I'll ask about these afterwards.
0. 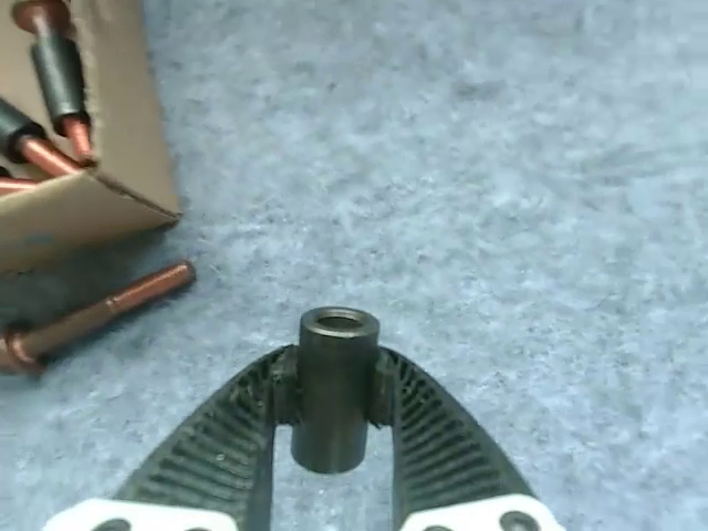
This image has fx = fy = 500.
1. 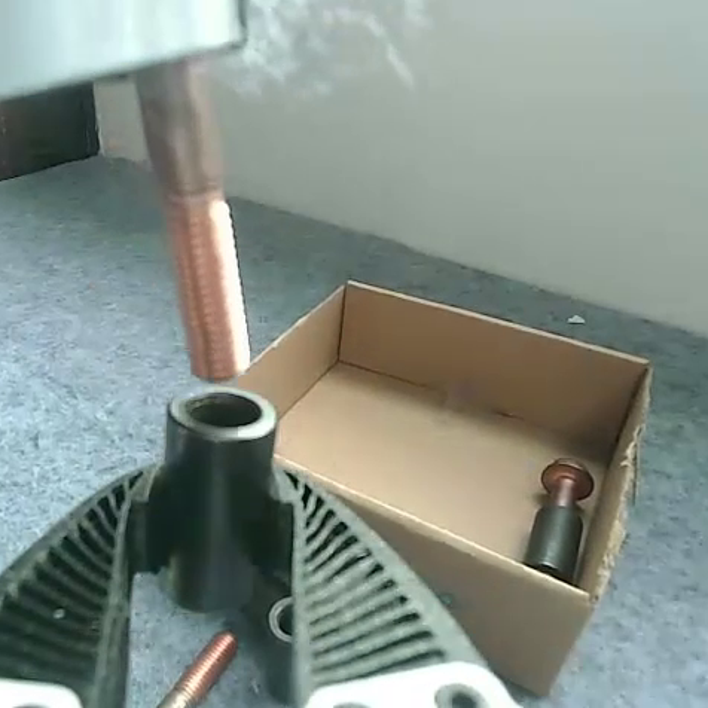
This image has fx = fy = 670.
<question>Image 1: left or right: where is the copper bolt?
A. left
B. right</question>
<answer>B.</answer>
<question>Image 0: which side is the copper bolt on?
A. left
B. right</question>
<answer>A.</answer>
